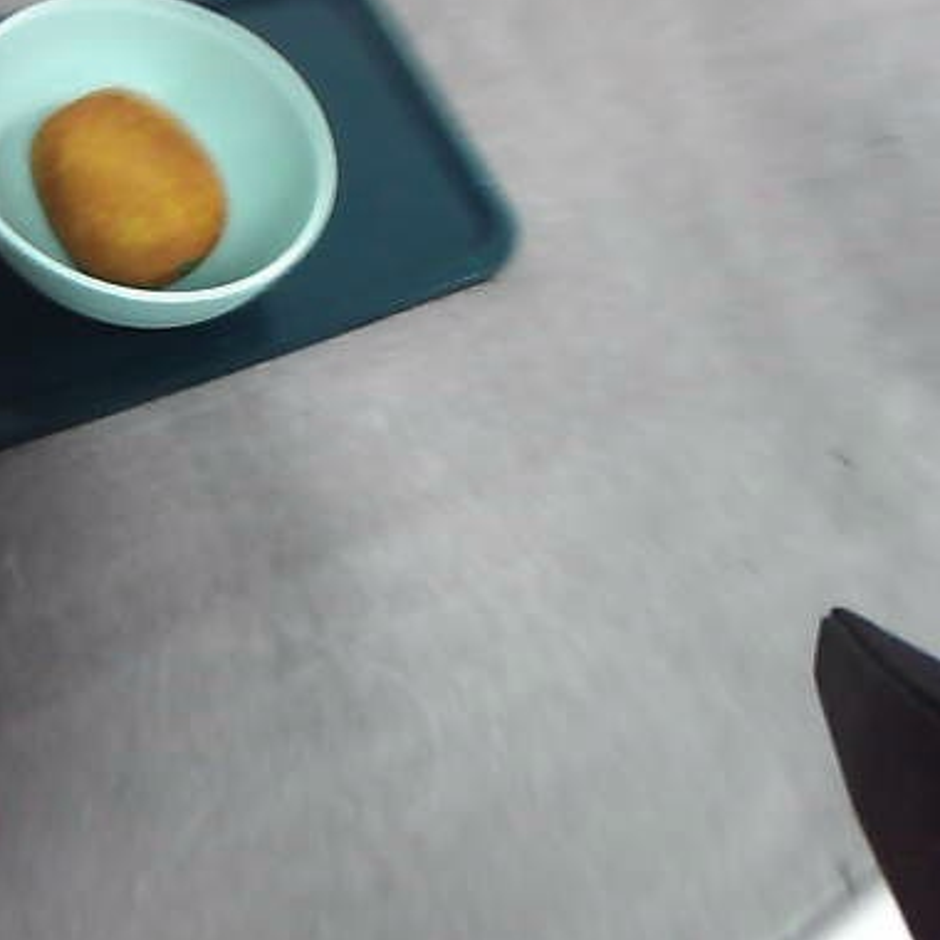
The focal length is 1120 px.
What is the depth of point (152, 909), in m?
0.318
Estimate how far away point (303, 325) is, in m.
0.418
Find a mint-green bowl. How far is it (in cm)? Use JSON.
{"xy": [166, 48], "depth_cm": 40.5}
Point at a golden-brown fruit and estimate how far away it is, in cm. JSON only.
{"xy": [127, 184], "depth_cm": 36.5}
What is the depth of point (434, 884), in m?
0.344
